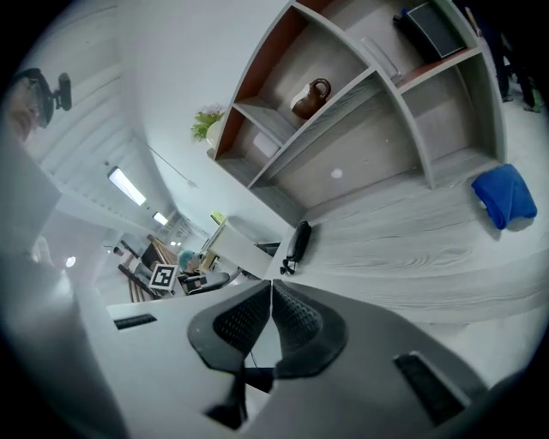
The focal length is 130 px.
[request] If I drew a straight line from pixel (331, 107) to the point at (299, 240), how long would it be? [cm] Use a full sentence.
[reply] The 3D distance between pixel (331, 107) and the point at (299, 240) comes to 45.3 centimeters.
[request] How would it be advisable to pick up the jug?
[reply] Gently, by its handle, keeping it upright.
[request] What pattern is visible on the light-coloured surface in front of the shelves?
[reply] It has a streaked, grey wood-grain pattern.
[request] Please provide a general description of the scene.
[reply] The photo is a wide, distorted view of an indoor room, with the gripper's dark jaws at the bottom. A pale wooden shelving unit holds several items, including a brown jug. Further back, there are ceiling lights and an area cluttered with assorted objects.
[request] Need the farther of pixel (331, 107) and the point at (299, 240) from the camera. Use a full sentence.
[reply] Checking pixel (331, 107) against the point at (299, 240), the farther from the camera turns out to be the point at (299, 240).
